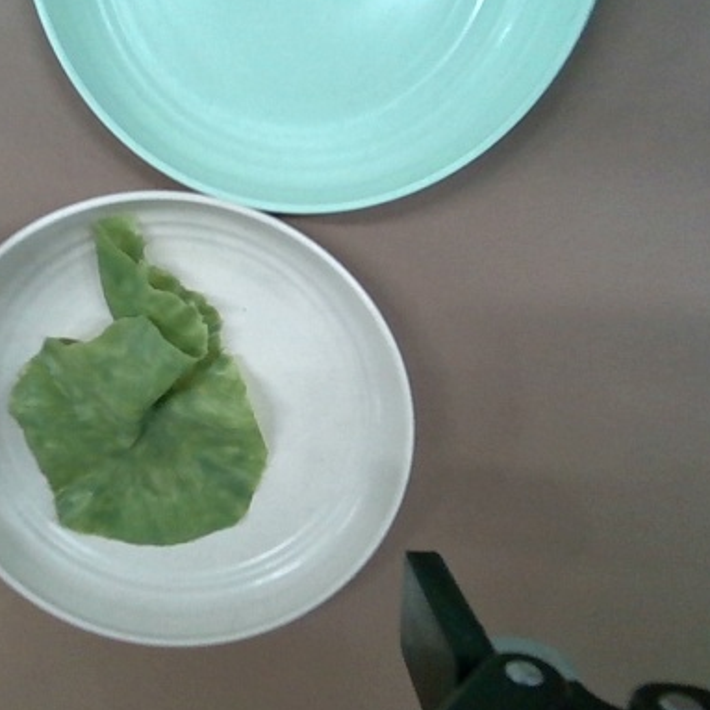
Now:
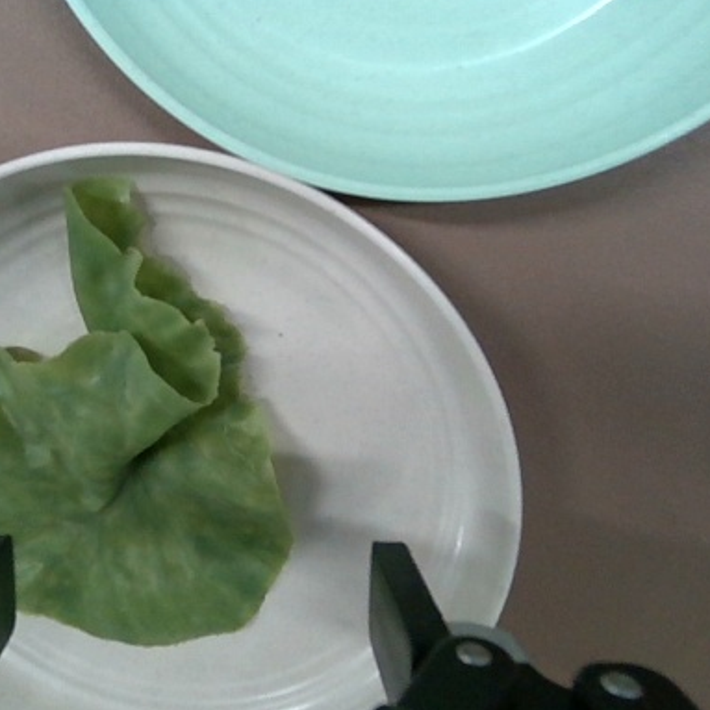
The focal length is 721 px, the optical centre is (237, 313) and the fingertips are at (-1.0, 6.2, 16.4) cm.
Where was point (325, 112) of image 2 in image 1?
[260, 160]
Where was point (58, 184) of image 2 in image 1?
[86, 223]
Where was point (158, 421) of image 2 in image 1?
[169, 374]
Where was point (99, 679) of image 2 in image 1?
[137, 575]
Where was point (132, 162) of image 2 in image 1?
[135, 204]
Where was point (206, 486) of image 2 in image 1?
[205, 416]
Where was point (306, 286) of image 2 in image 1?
[259, 275]
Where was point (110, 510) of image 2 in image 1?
[138, 445]
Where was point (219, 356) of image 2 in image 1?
[206, 327]
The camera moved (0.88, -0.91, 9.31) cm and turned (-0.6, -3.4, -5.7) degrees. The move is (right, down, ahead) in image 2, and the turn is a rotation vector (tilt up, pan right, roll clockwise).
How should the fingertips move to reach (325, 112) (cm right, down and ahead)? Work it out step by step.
Same point in image 1: (260, 160)
Lens distortion: small
Corrected for the turn = (260, 160) rotated by (0.6, 3.4, 5.7) degrees = (319, 157)
Disparity in y = 157 - 112 = 45 px
Pixels from centre = 157 - 313 = -156 px
Depth = (focal length * move down - pixels from centre * move ahead) / disparity = (721 * (-0.91) - (-156) * 9.31) / 45 = (-656.11 - (-1452.36)) / 45 = 796.25 / 45 = 17.7 cm
Right of the camera = (x - centre x) * depth / focal length = (325 - 237) * 17.7 / 721 = 2.2 cm
Down from the camera = (y - centre y) * depth / focal length = (112 - 313) * 17.7 / 721 = -4.9 cm
From the fingertips = (right, down, depth) - fingertips = (2.2, -4.9, 17.7) - (-1.0, 6.2, 16.4) = (3.2, -11.1, 1.3) cm
Between the fingers? no
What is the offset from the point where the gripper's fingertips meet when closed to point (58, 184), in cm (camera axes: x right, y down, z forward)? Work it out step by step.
Same point in image 1: (86, 223)
Lens distortion: small
Corrected for the turn = (86, 223) rotated by (0.6, 3.4, 5.7) degrees = (140, 204)
Disparity in x = 140 - 58 = 82 px
Pixels from centre = 140 - 237 = -97 px
Depth = (focal length * move right - pixels from centre * move ahead) / disparity = (721 * 0.88 - (-97) * 9.31) / 82 = (634.48 - (-903.07)) / 82 = 1537.55 / 82 = 18.8 cm
Right of the camera = (x - centre x) * depth / focal length = (58 - 237) * 18.8 / 721 = -4.7 cm
Down from the camera = (y - centre y) * depth / focal length = (184 - 313) * 18.8 / 721 = -3.4 cm
From the fingertips = (right, down, depth) - fingertips = (-4.7, -3.4, 18.8) - (-1.0, 6.2, 16.4) = (-3.7, -9.6, 2.4) cm
Between the fingers? no
